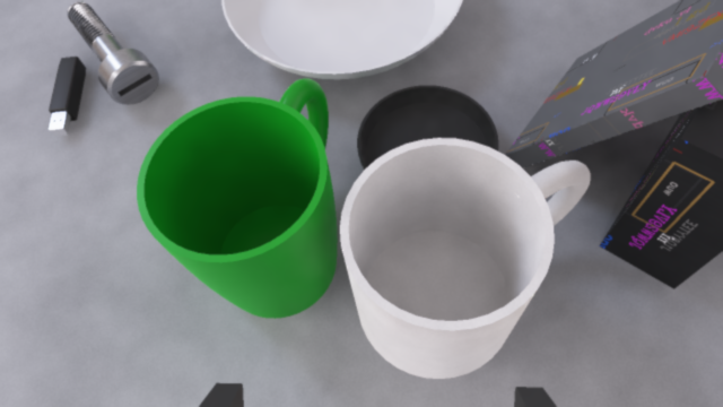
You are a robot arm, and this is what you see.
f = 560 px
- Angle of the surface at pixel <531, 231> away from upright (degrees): 0 degrees
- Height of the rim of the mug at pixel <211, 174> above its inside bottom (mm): 78 millimeters
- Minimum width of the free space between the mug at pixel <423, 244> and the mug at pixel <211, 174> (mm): 7 millimeters
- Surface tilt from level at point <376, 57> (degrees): 0 degrees
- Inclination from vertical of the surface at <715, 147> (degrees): 89 degrees
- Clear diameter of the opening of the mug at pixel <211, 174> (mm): 65 millimeters
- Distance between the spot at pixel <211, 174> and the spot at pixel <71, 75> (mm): 150 millimeters
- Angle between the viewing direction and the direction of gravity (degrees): 28 degrees
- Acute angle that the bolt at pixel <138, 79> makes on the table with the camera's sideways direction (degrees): 52 degrees
